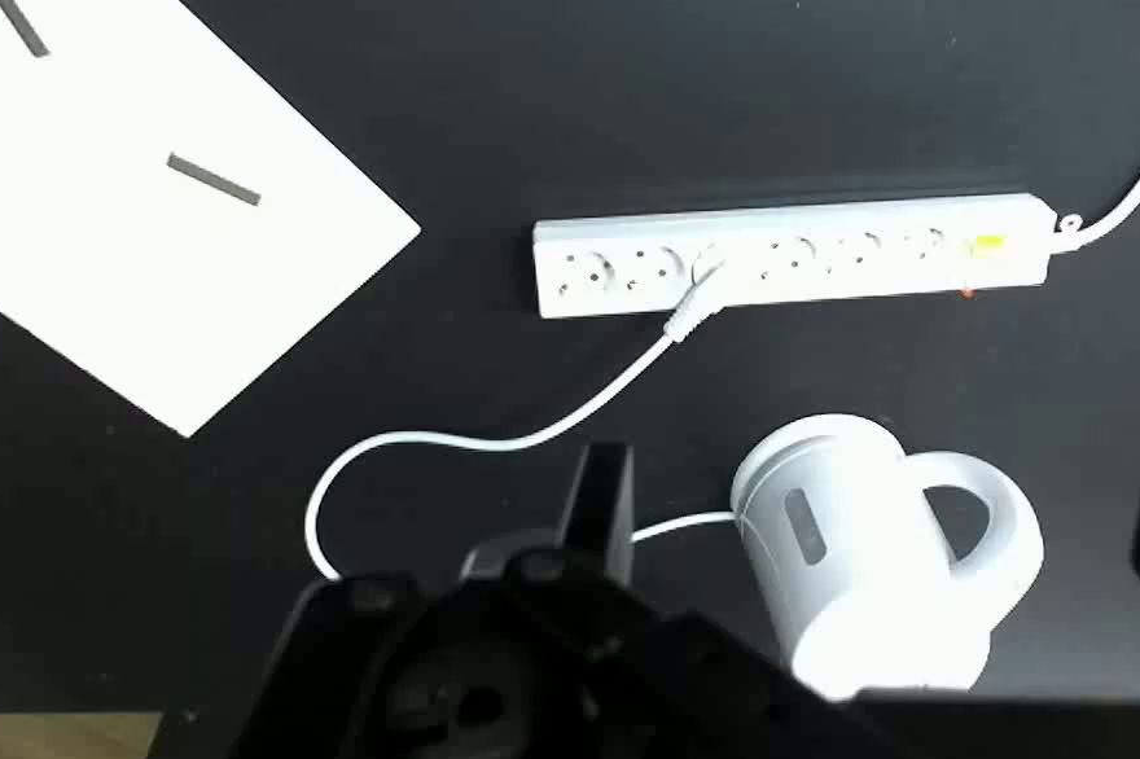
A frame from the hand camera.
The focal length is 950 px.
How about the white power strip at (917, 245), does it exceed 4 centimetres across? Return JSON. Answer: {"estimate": true}
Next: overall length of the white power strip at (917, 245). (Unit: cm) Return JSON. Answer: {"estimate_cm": 32.3}
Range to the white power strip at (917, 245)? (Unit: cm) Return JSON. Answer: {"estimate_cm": 60.2}
